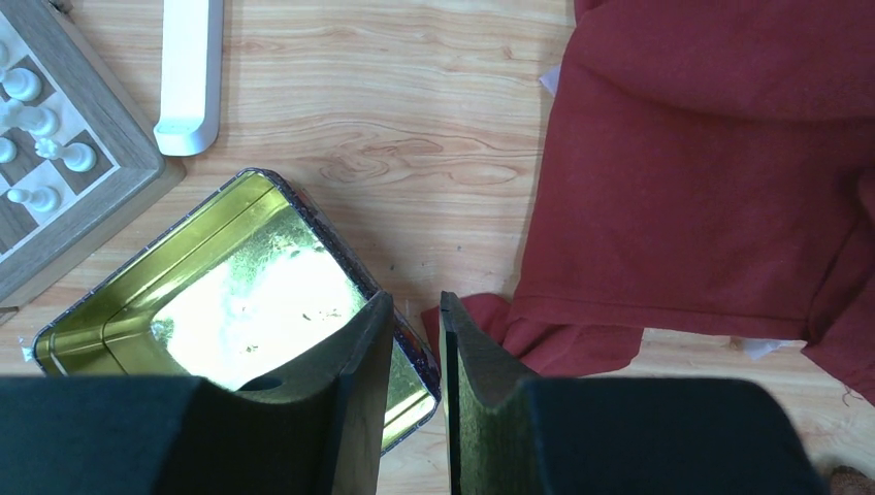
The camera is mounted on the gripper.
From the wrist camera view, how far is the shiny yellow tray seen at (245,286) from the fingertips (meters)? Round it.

0.19 meters.

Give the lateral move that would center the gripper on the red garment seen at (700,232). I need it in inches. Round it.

Close to 5 inches right.

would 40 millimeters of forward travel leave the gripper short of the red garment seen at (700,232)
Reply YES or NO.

YES

